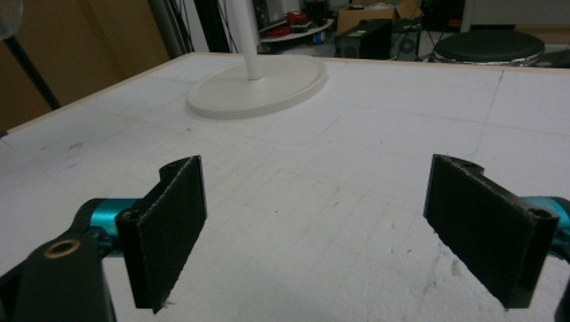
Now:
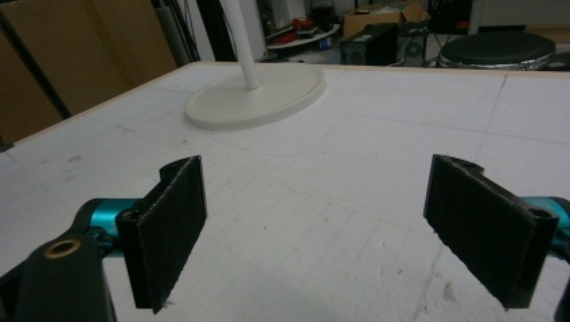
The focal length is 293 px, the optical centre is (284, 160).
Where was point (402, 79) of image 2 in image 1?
[403, 73]
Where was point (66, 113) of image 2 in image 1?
[55, 103]
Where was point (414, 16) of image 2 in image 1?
[408, 13]
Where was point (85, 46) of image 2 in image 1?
[75, 34]
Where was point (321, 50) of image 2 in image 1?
[315, 44]
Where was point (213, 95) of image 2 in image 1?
[214, 85]
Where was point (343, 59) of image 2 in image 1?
[337, 54]
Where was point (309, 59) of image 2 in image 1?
[303, 54]
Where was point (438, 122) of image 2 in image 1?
[440, 114]
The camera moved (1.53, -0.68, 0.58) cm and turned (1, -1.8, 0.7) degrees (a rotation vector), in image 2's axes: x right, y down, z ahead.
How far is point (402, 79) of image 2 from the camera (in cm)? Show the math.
Same point in image 1: (403, 73)
Lens distortion: small
Corrected for the turn = (403, 73) rotated by (-1, 1.8, -0.7) degrees = (412, 76)
Shift in x = 412 − 402 = 10 px
Pixels from centre = 412 − 284 = 128 px
Depth = (focal length × move right − pixels from centre × move ahead) ÷ shift = (293 × 1.53 − 128 × 0.58) ÷ 10 = (448.29 − 74.24) ÷ 10 = 374.05 ÷ 10 = 37.4 cm
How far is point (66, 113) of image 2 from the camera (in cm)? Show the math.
Same point in image 1: (55, 103)
Lens distortion: small
Corrected for the turn = (55, 103) rotated by (-1, 1.8, -0.7) degrees = (70, 112)
Shift in x = 70 − 66 = 4 px, too small to triangulate
Depth ≈ 163.2 cm
